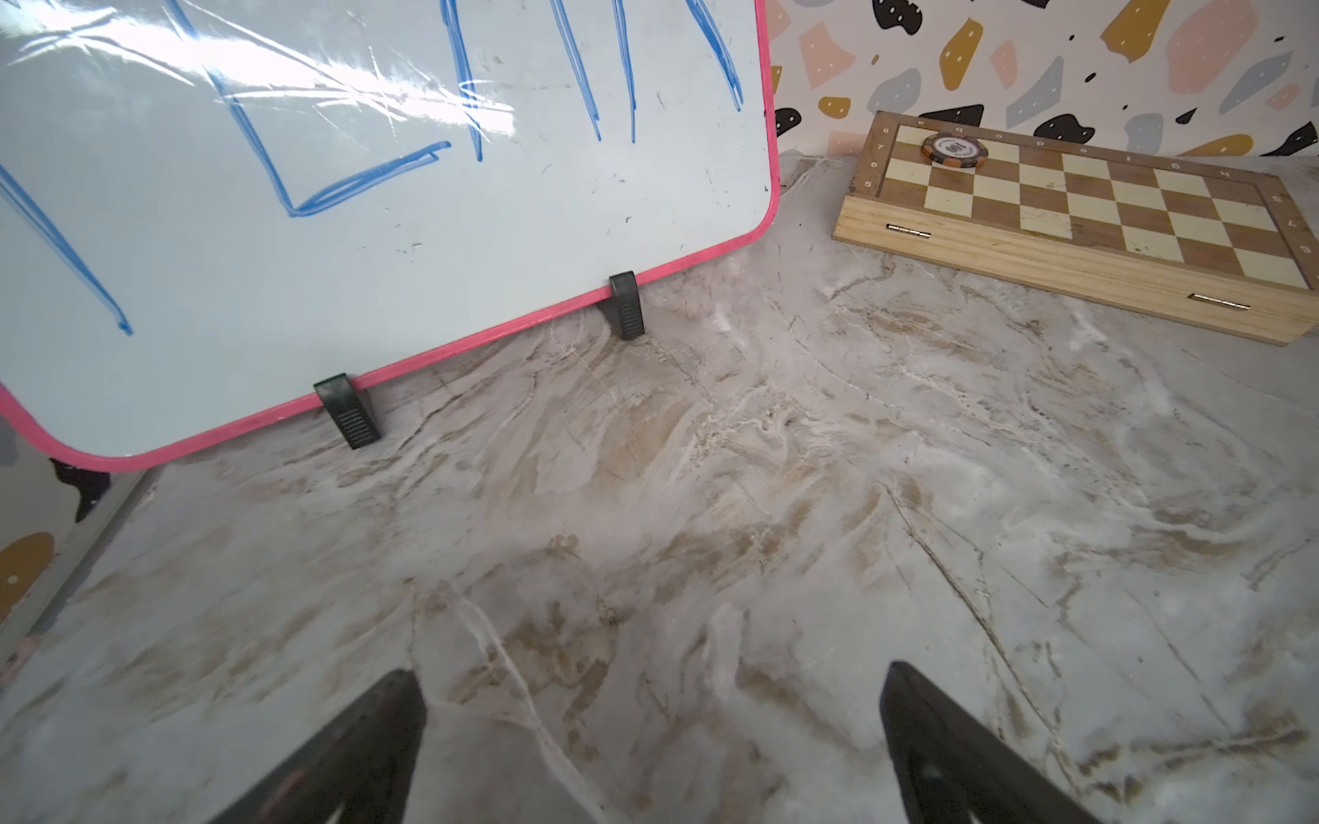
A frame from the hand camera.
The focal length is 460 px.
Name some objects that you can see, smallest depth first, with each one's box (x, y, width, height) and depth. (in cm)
- whiteboard with pink frame: [0, 0, 778, 471], 16.9 cm
- wooden chess board: [835, 113, 484, 230], 26.7 cm
- poker chip: [921, 133, 67, 35], 29.7 cm

